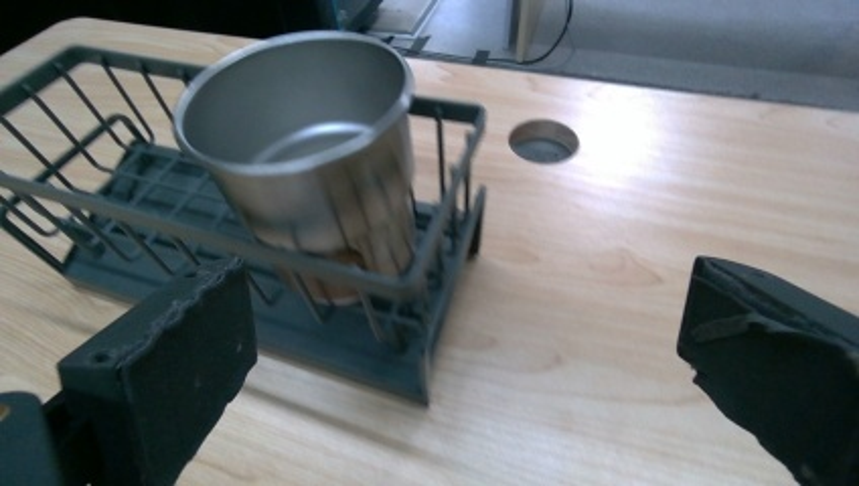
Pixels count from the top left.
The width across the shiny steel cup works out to 0.067 m.
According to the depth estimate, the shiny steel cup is 0.185 m from the camera.
